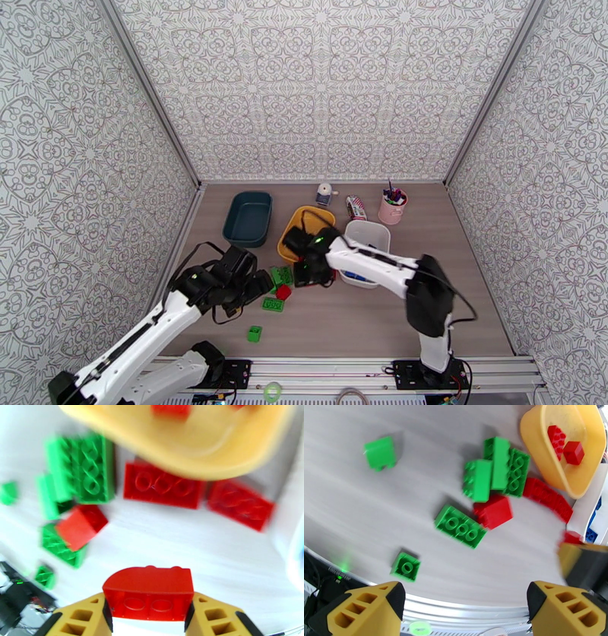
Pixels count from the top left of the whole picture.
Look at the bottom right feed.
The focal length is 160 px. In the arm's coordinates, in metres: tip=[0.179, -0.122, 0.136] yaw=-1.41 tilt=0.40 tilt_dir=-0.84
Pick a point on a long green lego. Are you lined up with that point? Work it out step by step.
Long green lego: pixel (461, 526)
Going straight down, the gripper lands at: (429, 528)
Offset right in the image ≈ 0.038 m
Offset up in the image ≈ 0.005 m
Image right, in the arm's axes = (cos(yaw), sin(yaw)) = (cos(-1.41), sin(-1.41)) = (0.160, -0.987)
Image up, in the arm's axes = (-sin(yaw), cos(yaw)) = (0.987, 0.160)
Move = offset right × image right + offset up × image up = 0.038 × (0.160, -0.987) + 0.005 × (0.987, 0.160) = (0.011, -0.037) m
Target = tip + move = (0.179, -0.122) + (0.011, -0.037) = (0.190, -0.159) m
Length of the move = √(0.011² + (-0.037)²) = 0.039 m
Lined up (within 0.02 m)? 0.039 ≥ 0.02, so no
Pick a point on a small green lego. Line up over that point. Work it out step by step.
Small green lego: pixel (406, 567)
Going straight down, the gripper lands at: (429, 528)
Offset right in the image ≈ -0.037 m
Offset up in the image ≈ -0.049 m
Image right, in the arm's axes = (cos(yaw), sin(yaw)) = (cos(-1.41), sin(-1.41)) = (0.160, -0.987)
Image up, in the arm's axes = (-sin(yaw), cos(yaw)) = (0.987, 0.160)
Move = offset right × image right + offset up × image up = -0.037 × (0.160, -0.987) + (-0.049) × (0.987, 0.160) = (-0.054, 0.029) m
Target = tip + move = (0.179, -0.122) + (-0.054, 0.029) = (0.125, -0.093) m
Length of the move = √((-0.054)² + 0.029²) = 0.061 m
Lined up before the move (within 0.02 m)? 0.061 ≥ 0.02, so no
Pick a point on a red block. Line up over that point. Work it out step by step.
Red block: pixel (494, 511)
Going straight down, the gripper lands at: (429, 528)
Offset right in the image ≈ 0.077 m
Offset up in the image ≈ 0.025 m
Image right, in the arm's axes = (cos(yaw), sin(yaw)) = (cos(-1.41), sin(-1.41)) = (0.160, -0.987)
Image up, in the arm's axes = (-sin(yaw), cos(yaw)) = (0.987, 0.160)
Move = offset right × image right + offset up × image up = 0.077 × (0.160, -0.987) + 0.025 × (0.987, 0.160) = (0.037, -0.072) m
Target = tip + move = (0.179, -0.122) + (0.037, -0.072) = (0.216, -0.194) m
Length of the move = √(0.037² + (-0.072)²) = 0.081 m
Lined up before the move (within 0.02 m)? 0.081 ≥ 0.02, so no
